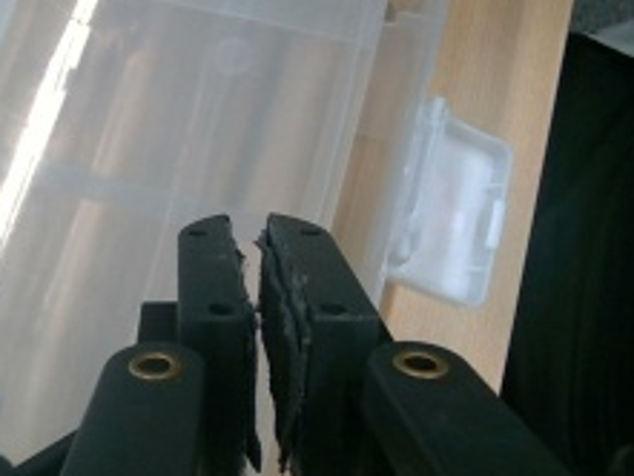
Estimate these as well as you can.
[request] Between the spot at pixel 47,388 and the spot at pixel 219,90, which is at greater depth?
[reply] The spot at pixel 219,90.
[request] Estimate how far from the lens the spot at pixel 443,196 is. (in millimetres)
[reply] 255 mm.
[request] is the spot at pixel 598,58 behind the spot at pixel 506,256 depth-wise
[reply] Yes.
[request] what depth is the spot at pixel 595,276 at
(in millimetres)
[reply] 341 mm.
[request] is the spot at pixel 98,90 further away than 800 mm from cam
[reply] No.
